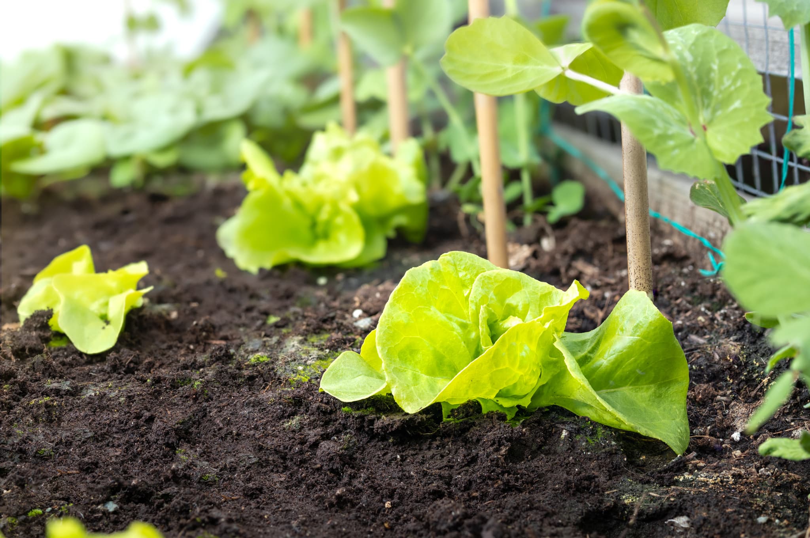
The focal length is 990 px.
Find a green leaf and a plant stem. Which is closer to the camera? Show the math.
Green leaf: at (711, 99), depth ≈ 40.9 cm
Plant stem: at (447, 109), depth ≈ 71.8 cm
Depths: 40.9 < 71.8
Closer: green leaf
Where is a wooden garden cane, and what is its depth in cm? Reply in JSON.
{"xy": [636, 203], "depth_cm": 49.0}
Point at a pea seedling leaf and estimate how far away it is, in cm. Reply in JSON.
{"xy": [498, 57], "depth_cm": 45.6}
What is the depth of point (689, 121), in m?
0.405
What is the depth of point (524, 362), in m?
0.455
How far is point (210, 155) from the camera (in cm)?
93.9
